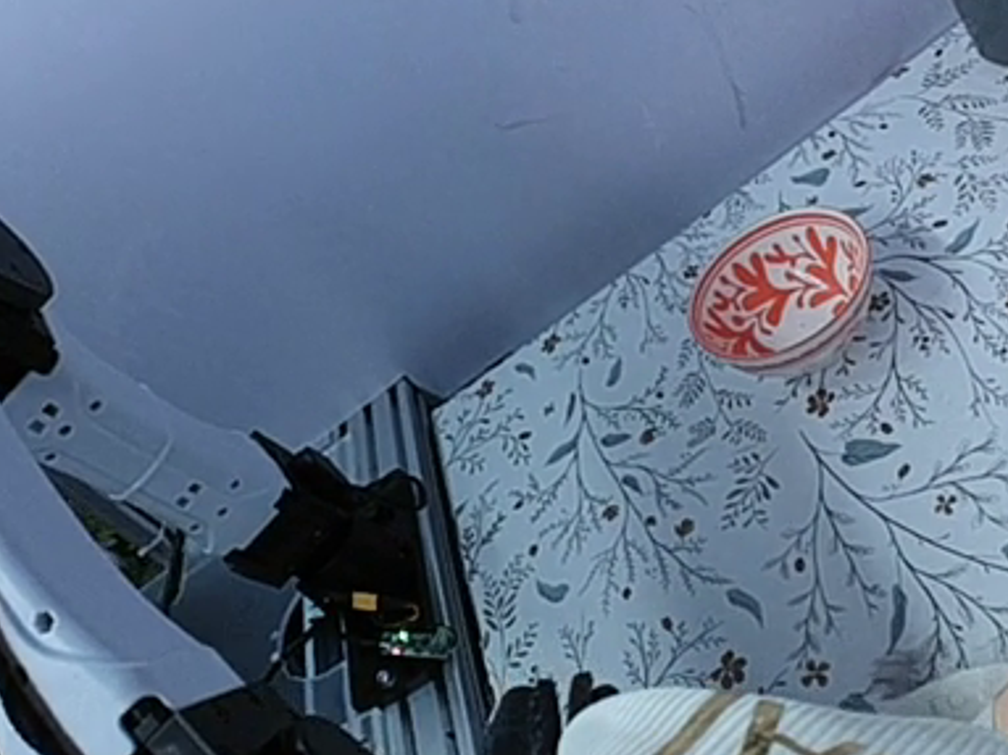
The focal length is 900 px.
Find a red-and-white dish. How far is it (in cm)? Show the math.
Location: (777, 306)
Opposite edges: (722, 359), (856, 226)
Span in the image = sqrt((856 - 722)^2 + (359 - 226)^2) = 189 px
True span: about 11.0 cm
Distance from the camera = focal length * true span / span in the image = 900 * 11.0 / 189 = 52.4 cm
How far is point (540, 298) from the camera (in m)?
0.782
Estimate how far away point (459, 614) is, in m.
0.550
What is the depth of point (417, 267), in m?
0.743
